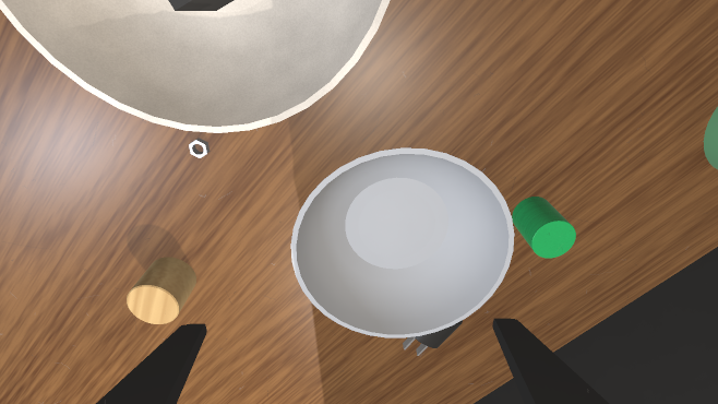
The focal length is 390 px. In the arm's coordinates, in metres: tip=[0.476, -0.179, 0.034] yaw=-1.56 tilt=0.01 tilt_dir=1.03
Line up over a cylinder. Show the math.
Cylinder: pixel (543, 227)
Going straight down, the gripper lands at: (353, 195)
Gap right in the image ≈ 0.109 m
Gap up in the image ≈ -0.009 m
Image right, in the arm's axes = (cos(yaw), sin(yaw)) = (cos(-1.56), sin(-1.56)) = (0.011, -1.000)
Image up, in the arm's axes = (-sin(yaw), cos(yaw)) = (1.000, 0.011)
Move = gap right · image right + gap up · image up = 0.109 · (0.011, -1.000) + (-0.009) · (1.000, 0.011) = (-0.008, -0.109) m
New position = tip + move = (0.476, -0.179) + (-0.008, -0.109) = (0.468, -0.288) m
Length of the move = √((-0.008)² + (-0.109)²) = 0.109 m
Already lined up (within 0.02 m)? 0.109 ≥ 0.02, so no
